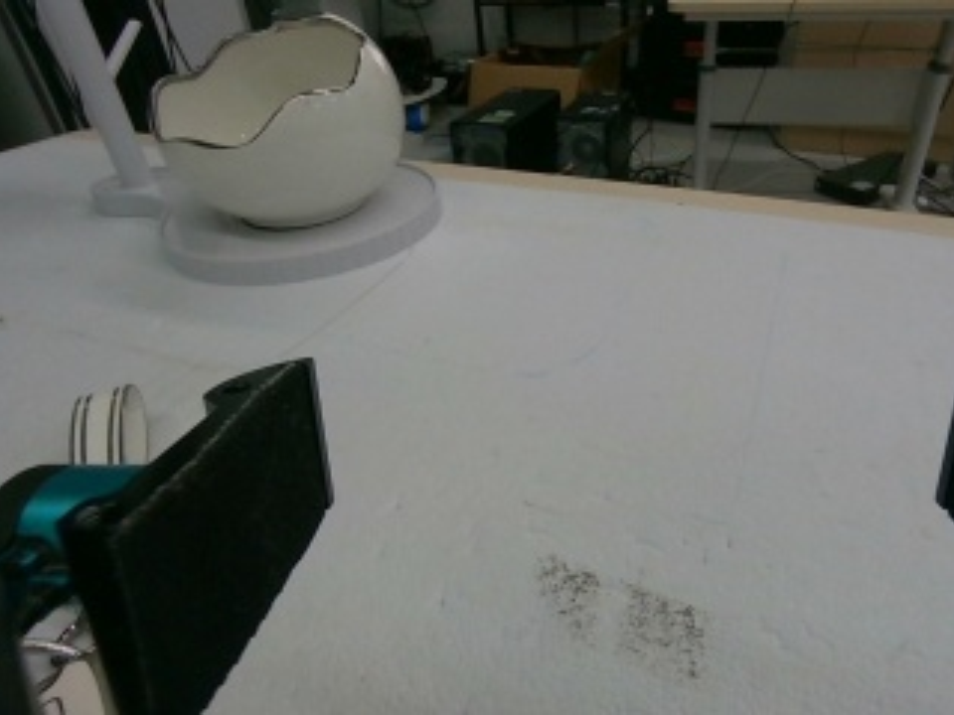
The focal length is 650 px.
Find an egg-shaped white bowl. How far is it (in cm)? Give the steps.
Position in the image: (281, 123)
Edges: (169, 166), (398, 90)
Size in pixels = √((398 - 169)² + (166 - 90)²) = 241 px
Real size ≈ 12.7 cm
Distance from the camera = focal length × real size / size in pixels = 650 × 12.7 / 241 = 34.3 cm
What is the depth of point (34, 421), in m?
0.258
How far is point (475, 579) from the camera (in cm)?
19.1
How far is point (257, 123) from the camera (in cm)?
40.9
